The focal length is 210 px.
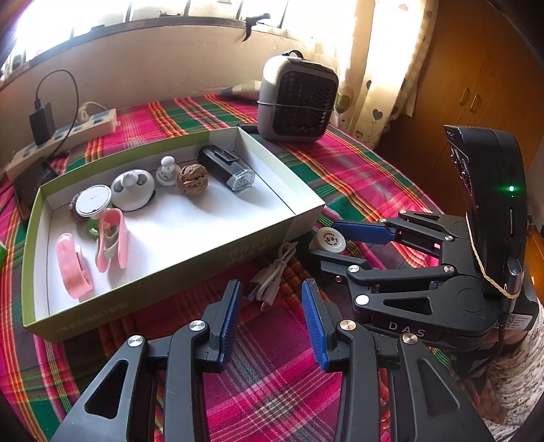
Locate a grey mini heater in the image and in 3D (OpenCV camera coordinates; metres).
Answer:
(297, 97), at (0.035, -0.169, 0.253)

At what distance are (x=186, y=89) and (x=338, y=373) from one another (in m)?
0.601

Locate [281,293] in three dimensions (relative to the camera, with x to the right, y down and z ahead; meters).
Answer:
(0.007, 0.051, 0.144)

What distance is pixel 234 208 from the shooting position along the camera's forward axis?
0.621 ft

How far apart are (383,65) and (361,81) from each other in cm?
39.2

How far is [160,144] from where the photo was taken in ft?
0.612

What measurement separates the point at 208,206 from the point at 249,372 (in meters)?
0.140

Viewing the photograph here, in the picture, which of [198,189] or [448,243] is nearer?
[448,243]

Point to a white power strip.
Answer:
(62, 132)

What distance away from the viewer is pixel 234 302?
0.308 feet

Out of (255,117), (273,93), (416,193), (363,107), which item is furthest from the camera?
(363,107)

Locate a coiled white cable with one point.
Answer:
(273,276)

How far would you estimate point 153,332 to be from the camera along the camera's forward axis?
0.337ft

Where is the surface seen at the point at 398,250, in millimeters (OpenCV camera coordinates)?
(139, 31, 202)

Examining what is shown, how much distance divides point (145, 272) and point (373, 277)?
15.0cm

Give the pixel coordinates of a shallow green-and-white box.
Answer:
(302, 208)

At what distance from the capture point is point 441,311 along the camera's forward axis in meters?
0.070

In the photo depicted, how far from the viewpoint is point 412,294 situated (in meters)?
0.086

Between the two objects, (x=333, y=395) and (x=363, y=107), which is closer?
(x=333, y=395)

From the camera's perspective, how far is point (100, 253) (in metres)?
0.109

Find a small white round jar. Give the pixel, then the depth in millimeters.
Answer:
[328,239], 165 millimeters

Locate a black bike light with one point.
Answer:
(226,167)

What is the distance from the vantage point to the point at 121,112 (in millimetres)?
319
